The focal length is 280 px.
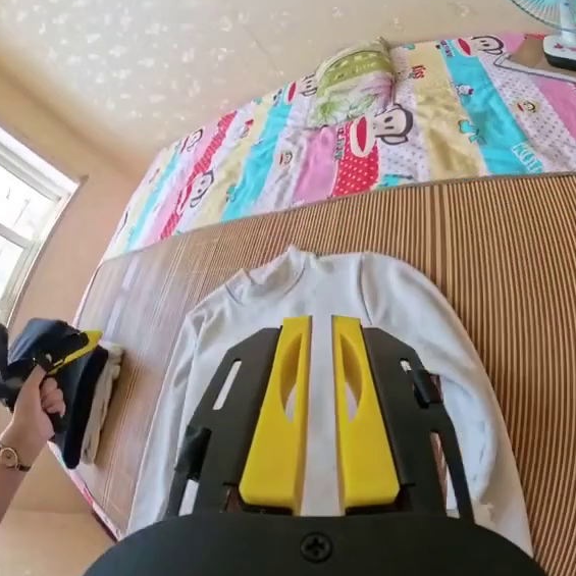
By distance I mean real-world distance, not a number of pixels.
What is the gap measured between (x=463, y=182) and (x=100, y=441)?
1.05 m

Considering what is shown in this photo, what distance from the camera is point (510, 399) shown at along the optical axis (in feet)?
0.79

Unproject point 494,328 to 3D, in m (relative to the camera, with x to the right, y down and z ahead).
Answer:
(0.252, 0.043, 0.289)

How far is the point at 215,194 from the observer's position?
859 mm

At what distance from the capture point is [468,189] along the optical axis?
0.40 m

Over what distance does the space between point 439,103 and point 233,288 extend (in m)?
0.63

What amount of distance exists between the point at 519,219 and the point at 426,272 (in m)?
0.17

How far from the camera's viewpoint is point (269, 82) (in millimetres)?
1079

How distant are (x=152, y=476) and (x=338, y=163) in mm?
795

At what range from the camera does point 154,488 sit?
1.540 feet

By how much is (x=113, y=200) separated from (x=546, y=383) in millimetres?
2174

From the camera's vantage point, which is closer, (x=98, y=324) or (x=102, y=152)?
(x=98, y=324)

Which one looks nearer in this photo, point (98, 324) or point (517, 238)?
point (517, 238)

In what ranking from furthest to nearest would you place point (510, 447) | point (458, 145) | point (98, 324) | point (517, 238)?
point (98, 324)
point (458, 145)
point (517, 238)
point (510, 447)

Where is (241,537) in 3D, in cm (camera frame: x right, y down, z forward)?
(-1.0, 4.7, 4.1)

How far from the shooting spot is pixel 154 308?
74.3 cm

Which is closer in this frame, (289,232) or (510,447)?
(510,447)

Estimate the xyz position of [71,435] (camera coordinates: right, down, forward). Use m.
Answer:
(-0.605, 0.372, 0.589)

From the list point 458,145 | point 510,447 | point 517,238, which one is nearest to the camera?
point 510,447

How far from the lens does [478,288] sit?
0.32 m

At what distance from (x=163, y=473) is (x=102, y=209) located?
1.75 m

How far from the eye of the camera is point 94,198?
159.4 centimetres

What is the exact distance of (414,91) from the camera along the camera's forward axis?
0.60m
